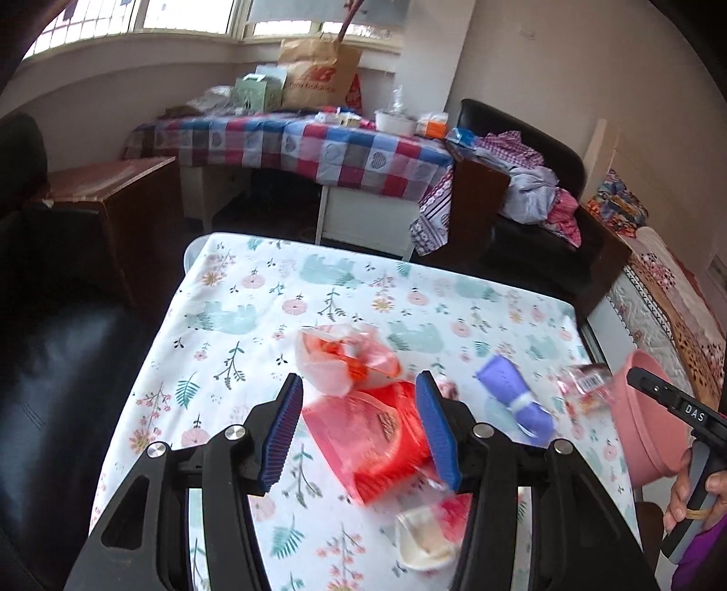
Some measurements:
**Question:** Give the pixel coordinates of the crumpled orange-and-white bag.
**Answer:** (336, 364)

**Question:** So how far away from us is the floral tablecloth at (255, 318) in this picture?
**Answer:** Around 245 millimeters.

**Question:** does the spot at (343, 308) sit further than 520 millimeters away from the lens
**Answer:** nope

